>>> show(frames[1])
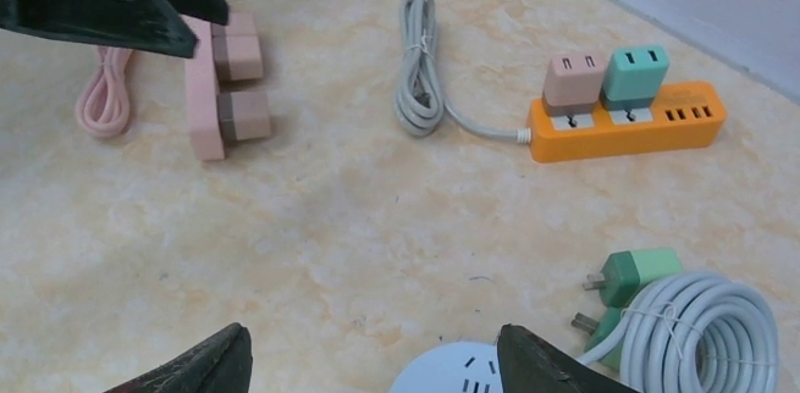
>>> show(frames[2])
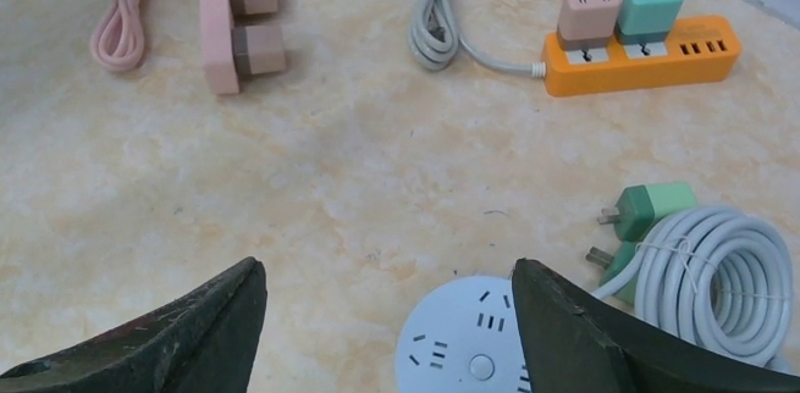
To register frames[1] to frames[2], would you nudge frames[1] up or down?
Up.
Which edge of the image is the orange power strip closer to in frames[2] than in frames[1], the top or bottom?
Top.
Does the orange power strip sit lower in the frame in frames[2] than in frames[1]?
No.
